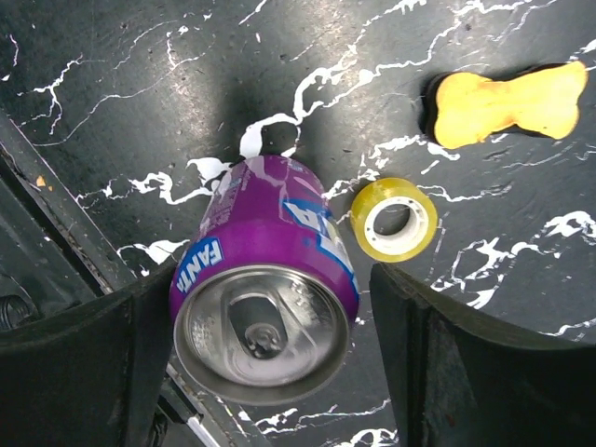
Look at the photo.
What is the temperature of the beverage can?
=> The temperature of the can cannot be determined from the photograph.
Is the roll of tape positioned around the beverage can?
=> No, the roll of tape lies separately on the surface beside the can.
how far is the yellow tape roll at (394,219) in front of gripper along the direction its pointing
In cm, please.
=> 6.1
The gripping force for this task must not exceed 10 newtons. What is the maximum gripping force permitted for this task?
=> 10 newtons.
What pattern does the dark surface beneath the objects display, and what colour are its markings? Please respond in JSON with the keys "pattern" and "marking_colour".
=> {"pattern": "marble-like veining", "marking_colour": "white"}
